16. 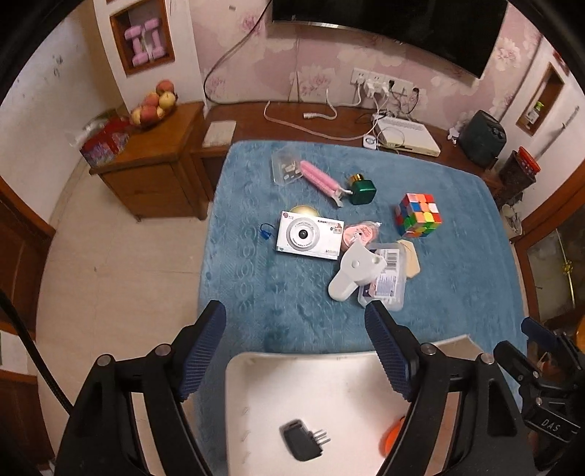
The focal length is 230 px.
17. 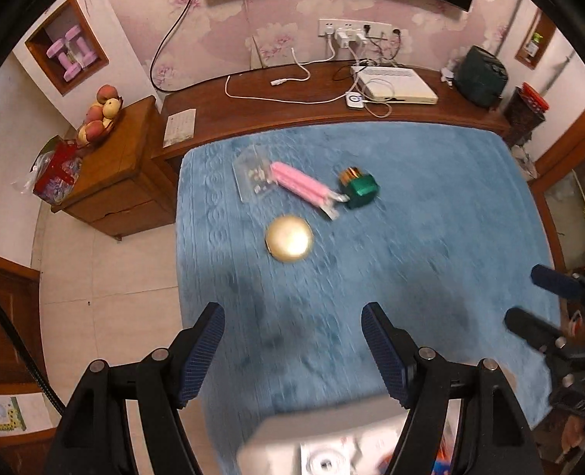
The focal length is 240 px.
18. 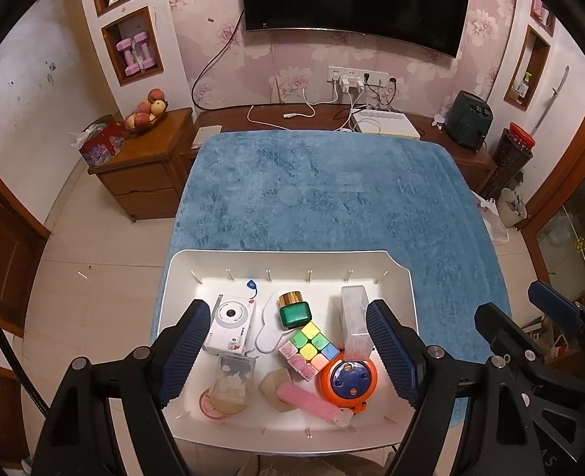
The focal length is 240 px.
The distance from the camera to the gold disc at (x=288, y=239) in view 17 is 268 millimeters.
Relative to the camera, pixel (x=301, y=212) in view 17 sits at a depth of 294 millimeters.
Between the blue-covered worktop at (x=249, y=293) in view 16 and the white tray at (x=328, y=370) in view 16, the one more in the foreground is the white tray.
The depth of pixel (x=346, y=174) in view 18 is 478 millimeters.
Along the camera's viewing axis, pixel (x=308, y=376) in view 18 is 246 millimeters out.
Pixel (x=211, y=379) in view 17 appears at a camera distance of 233 millimeters.
